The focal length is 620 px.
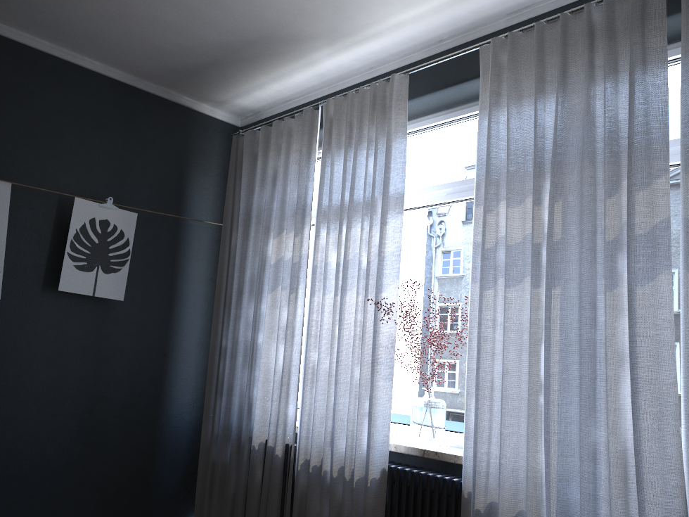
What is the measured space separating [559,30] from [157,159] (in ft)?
8.88

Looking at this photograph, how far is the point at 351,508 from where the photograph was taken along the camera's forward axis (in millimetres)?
3095

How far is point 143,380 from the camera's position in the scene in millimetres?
4066

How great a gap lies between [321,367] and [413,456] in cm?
67

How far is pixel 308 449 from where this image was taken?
3395 millimetres

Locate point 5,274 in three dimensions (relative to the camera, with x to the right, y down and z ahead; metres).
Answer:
(-1.92, 0.09, 3.53)

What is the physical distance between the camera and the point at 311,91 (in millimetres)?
4176

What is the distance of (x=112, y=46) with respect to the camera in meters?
3.77

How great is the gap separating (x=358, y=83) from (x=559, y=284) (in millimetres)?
1989

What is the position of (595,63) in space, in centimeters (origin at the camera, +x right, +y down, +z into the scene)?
(104, -80, 259)

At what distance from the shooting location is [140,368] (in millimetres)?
4054

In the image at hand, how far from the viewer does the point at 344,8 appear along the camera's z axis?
3195 millimetres

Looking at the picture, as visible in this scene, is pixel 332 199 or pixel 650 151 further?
pixel 332 199

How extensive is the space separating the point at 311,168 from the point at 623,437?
2356mm

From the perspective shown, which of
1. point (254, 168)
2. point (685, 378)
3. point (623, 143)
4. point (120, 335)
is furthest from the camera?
point (254, 168)

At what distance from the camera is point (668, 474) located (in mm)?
2098

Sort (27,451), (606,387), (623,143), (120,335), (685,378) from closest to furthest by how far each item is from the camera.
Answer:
1. (685,378)
2. (606,387)
3. (623,143)
4. (27,451)
5. (120,335)

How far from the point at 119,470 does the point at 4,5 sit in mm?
2781

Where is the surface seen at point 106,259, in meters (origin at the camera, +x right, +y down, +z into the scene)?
(-1.47, 0.00, 3.84)

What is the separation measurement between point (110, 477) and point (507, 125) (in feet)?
10.2

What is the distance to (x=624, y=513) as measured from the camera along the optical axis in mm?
2147

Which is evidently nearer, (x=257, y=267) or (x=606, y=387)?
(x=606, y=387)

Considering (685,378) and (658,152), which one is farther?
(658,152)
